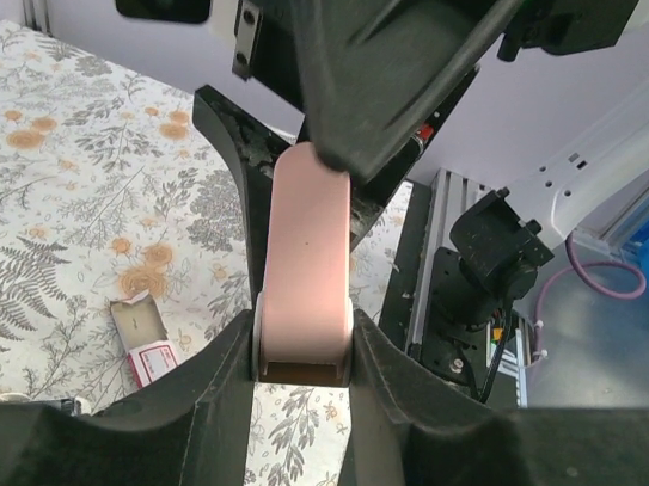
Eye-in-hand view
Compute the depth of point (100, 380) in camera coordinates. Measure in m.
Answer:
0.369 m
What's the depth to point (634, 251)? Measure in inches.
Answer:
29.7 in
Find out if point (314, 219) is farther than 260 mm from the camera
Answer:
No
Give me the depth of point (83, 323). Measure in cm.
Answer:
40.1 cm
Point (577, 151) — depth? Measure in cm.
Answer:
42.0 cm
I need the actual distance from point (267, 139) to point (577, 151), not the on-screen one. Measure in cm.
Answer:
33.2 cm
